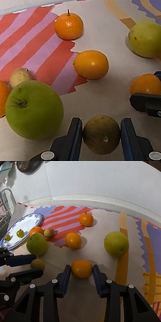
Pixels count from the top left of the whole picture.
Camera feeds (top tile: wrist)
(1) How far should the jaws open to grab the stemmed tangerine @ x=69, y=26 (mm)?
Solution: 40 mm
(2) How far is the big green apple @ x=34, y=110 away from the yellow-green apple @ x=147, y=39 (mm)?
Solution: 154 mm
